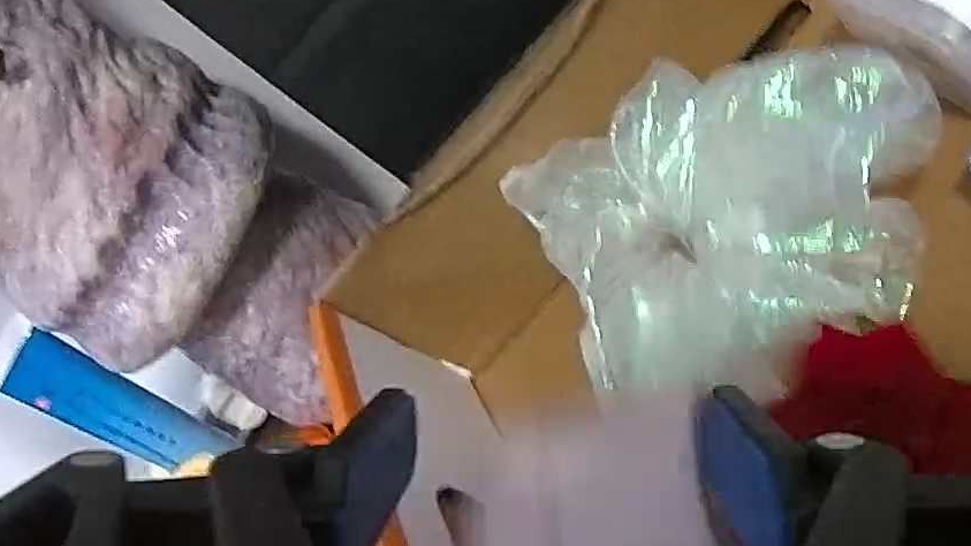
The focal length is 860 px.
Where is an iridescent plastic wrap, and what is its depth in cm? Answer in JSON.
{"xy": [725, 225], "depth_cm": 20.9}
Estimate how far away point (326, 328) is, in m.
0.268
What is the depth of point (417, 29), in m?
0.287
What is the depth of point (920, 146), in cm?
19.7
